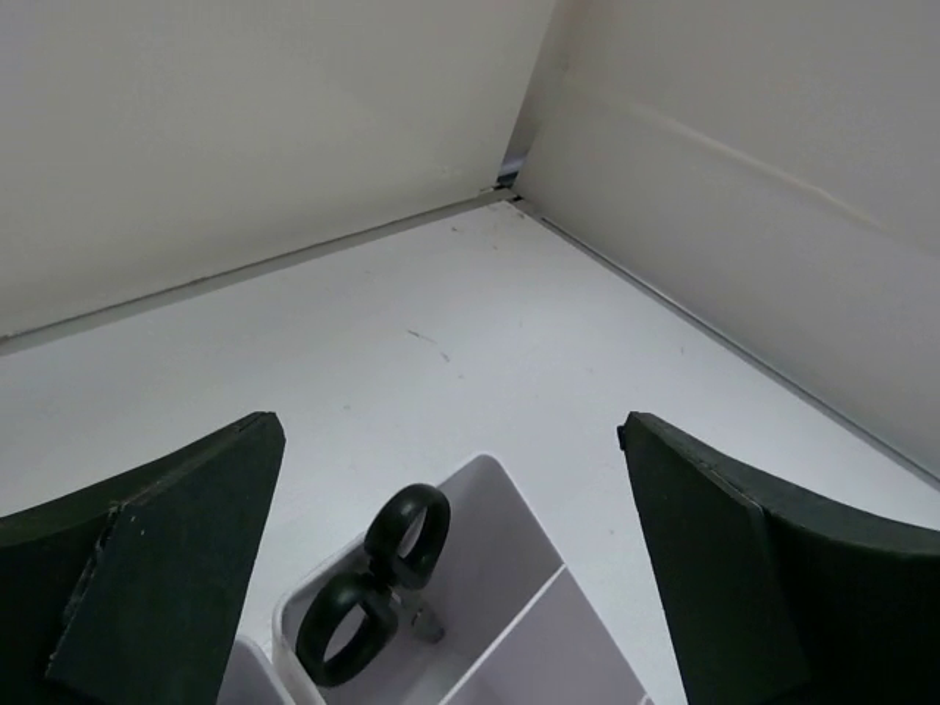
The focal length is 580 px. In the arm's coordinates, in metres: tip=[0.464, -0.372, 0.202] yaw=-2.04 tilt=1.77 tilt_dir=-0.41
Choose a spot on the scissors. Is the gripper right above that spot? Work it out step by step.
Scissors: at (387, 588)
Where the gripper would land: (423, 504)
Gap right in the picture ≈ -0.005 m
Gap up in the picture ≈ -0.016 m
Picture right, in the arm's axes = (cos(yaw), sin(yaw)) = (cos(-2.04), sin(-2.04)) = (-0.452, -0.892)
Picture up, in the arm's axes = (-sin(yaw), cos(yaw)) = (0.892, -0.452)
Move = gap right · picture right + gap up · picture up = -0.005 · (-0.452, -0.892) + (-0.016) · (0.892, -0.452) = (-0.012, 0.012) m
Goal = tip + move = (0.464, -0.372) + (-0.012, 0.012) = (0.452, -0.360) m
Distance to move = √((-0.012)² + 0.012²) = 0.017 m
Lined up (within 0.02 m)? 0.017 < 0.02, so yes
